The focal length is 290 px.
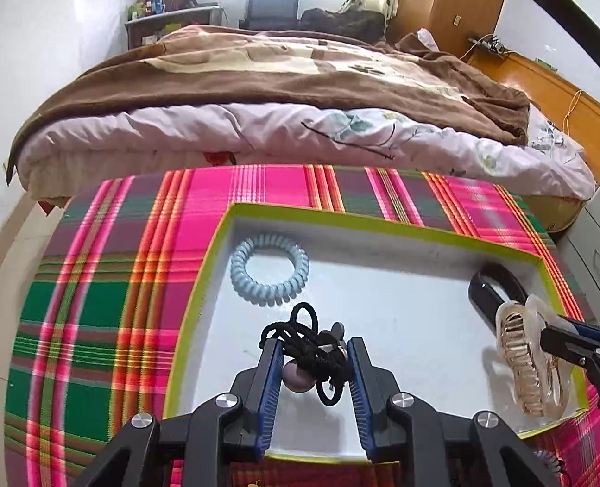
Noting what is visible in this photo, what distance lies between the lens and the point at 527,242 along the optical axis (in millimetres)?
263

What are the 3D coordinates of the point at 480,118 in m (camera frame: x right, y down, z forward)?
(0.603, -0.450, 0.766)

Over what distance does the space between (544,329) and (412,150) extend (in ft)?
1.579

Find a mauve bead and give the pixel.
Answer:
(298, 378)

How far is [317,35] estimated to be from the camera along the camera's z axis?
143.9cm

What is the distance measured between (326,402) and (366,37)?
2502 millimetres

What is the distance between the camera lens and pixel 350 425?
13.0 centimetres

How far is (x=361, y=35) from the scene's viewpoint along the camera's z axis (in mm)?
1798

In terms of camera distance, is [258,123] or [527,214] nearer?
[527,214]

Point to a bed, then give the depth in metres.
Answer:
[273, 101], 0.537 metres

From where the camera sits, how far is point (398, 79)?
0.894 meters

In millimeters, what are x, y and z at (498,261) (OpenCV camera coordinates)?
(172, 11, 204)

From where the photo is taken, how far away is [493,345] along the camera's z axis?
0.551ft

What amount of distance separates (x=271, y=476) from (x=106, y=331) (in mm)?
136

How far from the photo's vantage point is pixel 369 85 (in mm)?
738

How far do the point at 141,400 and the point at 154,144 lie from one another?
0.483 metres

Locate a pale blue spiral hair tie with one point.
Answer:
[268, 268]

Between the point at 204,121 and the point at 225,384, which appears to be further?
the point at 204,121

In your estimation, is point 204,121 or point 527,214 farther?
point 204,121

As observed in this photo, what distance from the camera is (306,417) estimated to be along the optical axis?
13.2 cm
